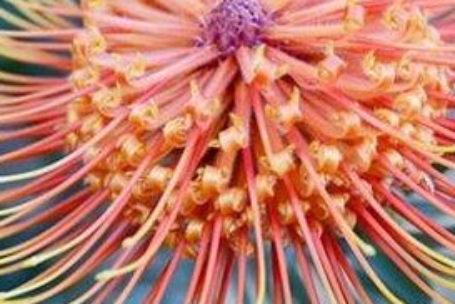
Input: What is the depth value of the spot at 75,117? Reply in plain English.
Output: Maybe 28.4 centimeters.
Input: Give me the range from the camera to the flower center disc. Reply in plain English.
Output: The flower center disc sits about 27.9 centimeters away.
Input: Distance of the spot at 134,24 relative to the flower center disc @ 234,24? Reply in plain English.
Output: They're about 1.5 centimeters apart.
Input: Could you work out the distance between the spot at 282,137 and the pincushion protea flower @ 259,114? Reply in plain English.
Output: I'd say 0.5 centimeters.
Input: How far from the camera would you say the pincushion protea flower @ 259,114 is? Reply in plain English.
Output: Estimated at 27.3 centimeters.
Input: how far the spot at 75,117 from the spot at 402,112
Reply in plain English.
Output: It comes to 4.5 centimeters.
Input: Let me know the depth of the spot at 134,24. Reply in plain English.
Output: Close to 28.5 centimeters.
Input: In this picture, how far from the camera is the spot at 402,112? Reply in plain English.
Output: Somewhere near 27.3 centimeters.
